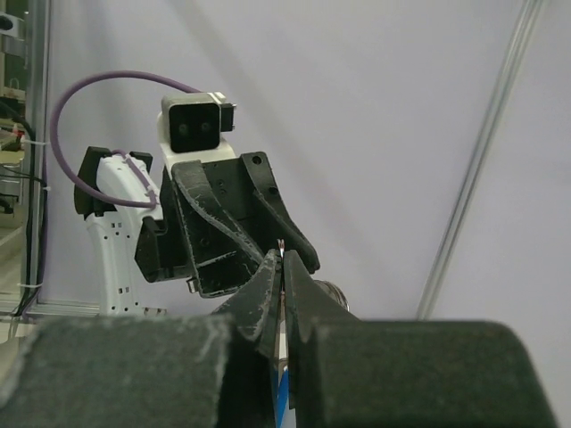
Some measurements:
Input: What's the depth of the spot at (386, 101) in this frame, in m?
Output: Around 0.824 metres.
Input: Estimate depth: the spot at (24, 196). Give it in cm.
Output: Around 69.2 centimetres.
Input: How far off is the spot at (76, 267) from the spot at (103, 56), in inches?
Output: Around 18.2 inches.
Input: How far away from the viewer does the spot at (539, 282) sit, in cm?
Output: Around 71.1 centimetres.
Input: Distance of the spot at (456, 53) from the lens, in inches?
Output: Around 32.4 inches.
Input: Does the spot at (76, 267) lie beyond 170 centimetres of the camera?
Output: Nope.
